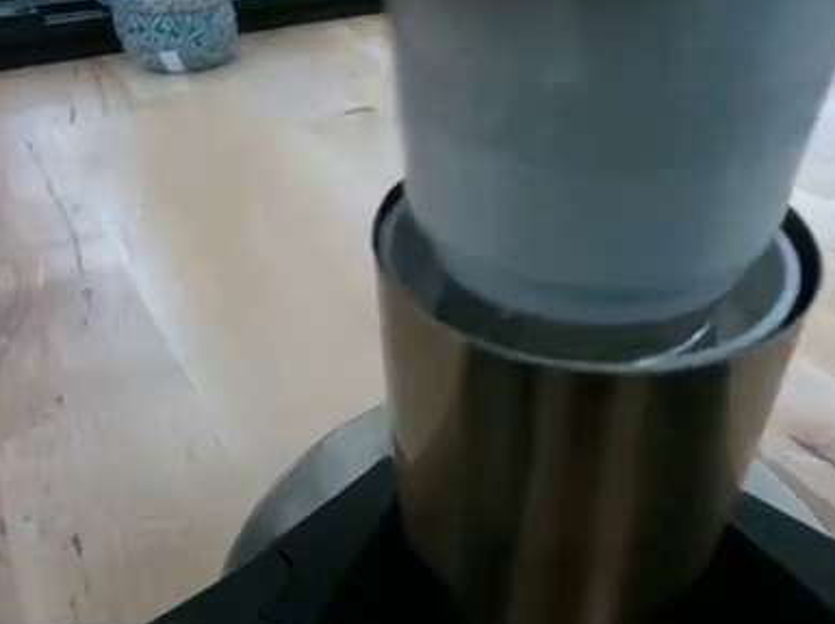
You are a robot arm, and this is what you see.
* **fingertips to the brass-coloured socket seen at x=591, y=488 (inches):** 1.9
